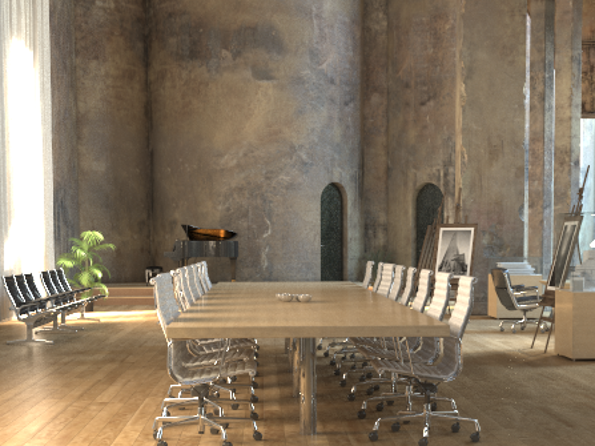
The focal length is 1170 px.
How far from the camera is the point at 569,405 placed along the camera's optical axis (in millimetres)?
8670

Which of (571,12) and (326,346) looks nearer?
(326,346)

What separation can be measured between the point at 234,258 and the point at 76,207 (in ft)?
12.3

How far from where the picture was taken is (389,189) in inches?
1107

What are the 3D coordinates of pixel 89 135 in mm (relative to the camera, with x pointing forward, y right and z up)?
(26484, -4549, 1890)

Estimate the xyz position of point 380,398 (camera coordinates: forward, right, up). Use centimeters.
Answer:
(813, 58, -123)

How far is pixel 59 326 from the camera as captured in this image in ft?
55.2

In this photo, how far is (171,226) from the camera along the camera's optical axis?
27020mm

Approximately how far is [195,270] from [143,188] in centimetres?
1647

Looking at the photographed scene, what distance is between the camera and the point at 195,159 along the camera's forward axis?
87.1ft

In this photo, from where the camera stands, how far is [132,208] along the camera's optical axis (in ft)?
89.4

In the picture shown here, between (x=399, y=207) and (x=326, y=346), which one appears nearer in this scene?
(x=326, y=346)

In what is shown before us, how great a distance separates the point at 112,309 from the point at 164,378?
1159cm

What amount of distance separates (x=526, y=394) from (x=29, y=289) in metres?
8.45

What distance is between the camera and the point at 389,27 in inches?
1110

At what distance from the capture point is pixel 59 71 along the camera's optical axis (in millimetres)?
24236

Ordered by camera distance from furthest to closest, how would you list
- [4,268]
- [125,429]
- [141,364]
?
1. [4,268]
2. [141,364]
3. [125,429]

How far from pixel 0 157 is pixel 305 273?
995 centimetres

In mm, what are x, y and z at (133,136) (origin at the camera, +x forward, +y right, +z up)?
(27354, -3710, 1930)

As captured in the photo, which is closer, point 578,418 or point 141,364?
point 578,418

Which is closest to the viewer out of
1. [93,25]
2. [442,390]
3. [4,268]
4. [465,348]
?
[442,390]

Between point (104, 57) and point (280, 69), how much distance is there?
3916 mm

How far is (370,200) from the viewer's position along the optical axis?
28.2m
